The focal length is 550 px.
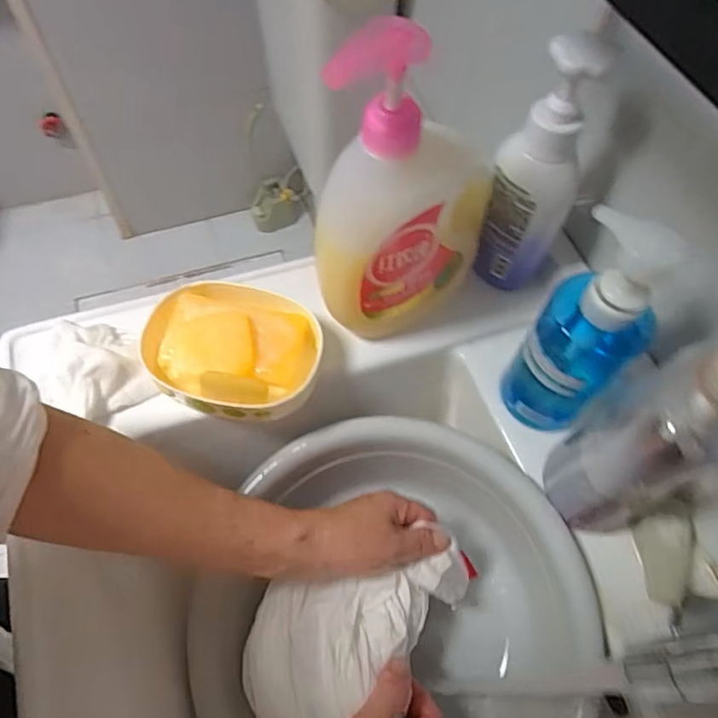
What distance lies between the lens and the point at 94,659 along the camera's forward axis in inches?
16.74

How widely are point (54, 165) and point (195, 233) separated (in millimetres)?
424

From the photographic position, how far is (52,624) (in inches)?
16.65

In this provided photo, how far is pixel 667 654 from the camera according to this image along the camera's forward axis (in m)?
0.22

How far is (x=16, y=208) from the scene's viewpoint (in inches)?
65.24

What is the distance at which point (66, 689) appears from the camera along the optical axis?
41.1 centimetres

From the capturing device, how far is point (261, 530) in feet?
1.17

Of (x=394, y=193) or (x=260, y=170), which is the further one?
(x=260, y=170)

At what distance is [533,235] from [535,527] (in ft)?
0.76

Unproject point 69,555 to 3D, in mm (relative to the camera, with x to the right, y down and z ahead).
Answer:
(-230, 156, 438)

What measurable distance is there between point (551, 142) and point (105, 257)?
160.2 cm

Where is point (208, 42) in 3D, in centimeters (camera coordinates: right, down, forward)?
(-35.2, -74.1, 128.9)

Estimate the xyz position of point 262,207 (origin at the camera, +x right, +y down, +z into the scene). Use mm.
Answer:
(-290, -453, 1651)

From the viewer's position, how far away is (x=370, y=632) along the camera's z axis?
0.40m

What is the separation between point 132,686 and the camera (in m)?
0.43

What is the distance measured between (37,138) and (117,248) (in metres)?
0.35

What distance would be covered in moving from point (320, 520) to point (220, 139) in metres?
1.42

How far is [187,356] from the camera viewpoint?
0.42 meters

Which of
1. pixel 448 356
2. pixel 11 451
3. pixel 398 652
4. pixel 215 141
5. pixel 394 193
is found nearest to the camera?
pixel 11 451

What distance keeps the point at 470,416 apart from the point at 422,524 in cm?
12.2

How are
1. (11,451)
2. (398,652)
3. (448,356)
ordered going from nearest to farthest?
(11,451)
(398,652)
(448,356)

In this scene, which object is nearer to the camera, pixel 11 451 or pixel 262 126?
pixel 11 451

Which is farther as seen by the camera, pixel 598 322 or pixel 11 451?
pixel 598 322
